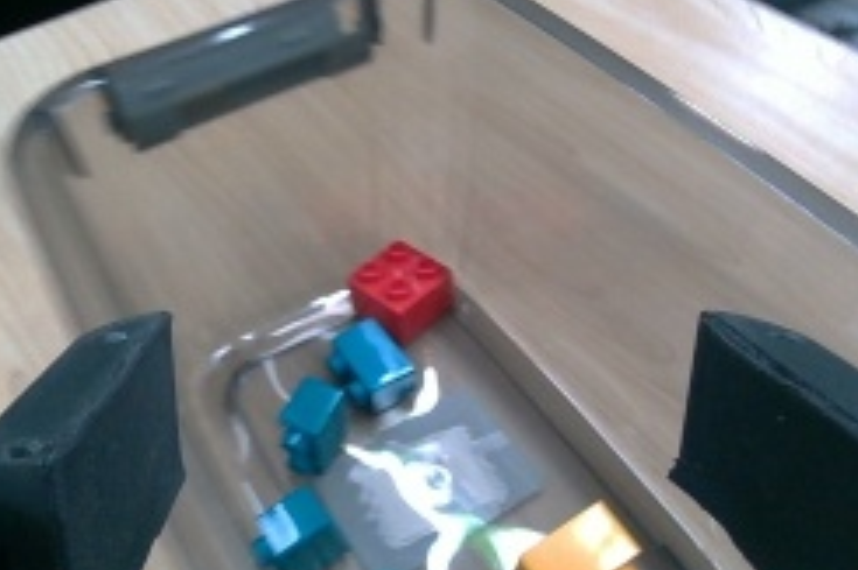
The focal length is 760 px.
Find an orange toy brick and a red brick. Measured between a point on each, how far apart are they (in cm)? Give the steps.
Orange toy brick: at (576, 568), depth ≈ 22.1 cm
Red brick: at (404, 285), depth ≈ 30.5 cm
Difference across the image ≈ 9.7 cm
Depth difference = 30.5 - 22.1 = 8.4 cm
Total distance = √(difference across the image² + depth difference²) = √(9.7² + 8.4²) = 12.8 cm
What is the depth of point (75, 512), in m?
0.070
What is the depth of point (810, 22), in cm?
157.5
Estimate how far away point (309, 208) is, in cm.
29.9
